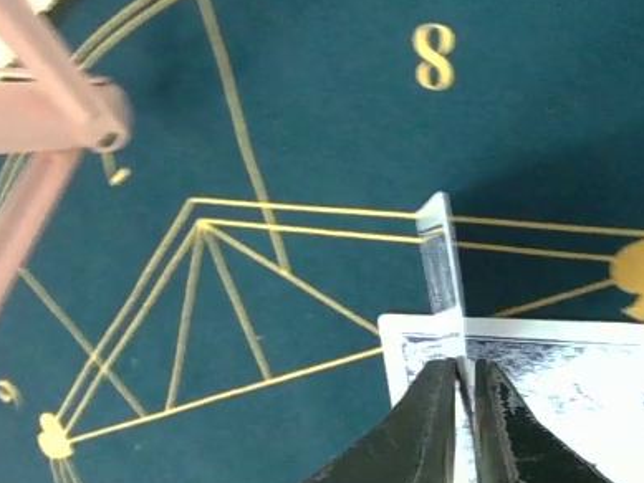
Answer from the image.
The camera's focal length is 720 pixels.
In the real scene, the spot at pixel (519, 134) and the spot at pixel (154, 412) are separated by 19.4 centimeters, point to point.
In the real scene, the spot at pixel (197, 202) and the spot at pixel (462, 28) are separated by 11.6 centimeters, point to point.
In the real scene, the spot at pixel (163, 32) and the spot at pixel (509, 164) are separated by 12.9 centimeters, point to point.
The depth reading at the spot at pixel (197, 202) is 25.9 centimeters.
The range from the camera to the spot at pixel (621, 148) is 16.1 centimeters.
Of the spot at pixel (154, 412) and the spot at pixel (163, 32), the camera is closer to the spot at pixel (163, 32).
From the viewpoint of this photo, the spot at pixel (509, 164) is 18.0 centimeters away.
